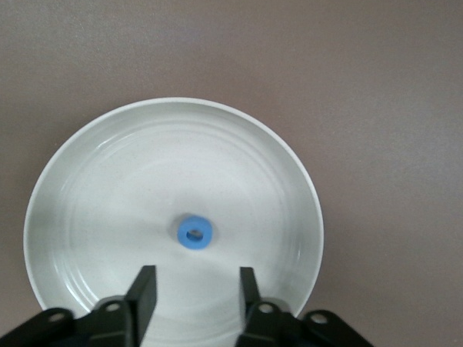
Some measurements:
Relative to my fingertips, how far to the side is the beige plate at (86,190), in centimetres? Count right as positive. -> -8.0
What's the distance from my viewpoint to the beige plate at (86,190), in centimetres? -> 20.4
Which way in the onboard image, up or down, gets the tool pointing at the beige plate at (86,190)? -> up
